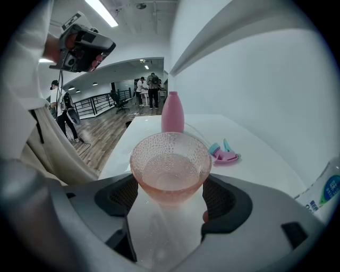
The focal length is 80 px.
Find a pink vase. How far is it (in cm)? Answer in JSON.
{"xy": [173, 111], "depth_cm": 23.8}
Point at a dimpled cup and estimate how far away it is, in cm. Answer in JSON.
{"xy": [170, 165], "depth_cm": 9.9}
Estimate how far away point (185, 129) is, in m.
0.33
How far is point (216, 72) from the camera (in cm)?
54.8
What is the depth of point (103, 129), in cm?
203.5
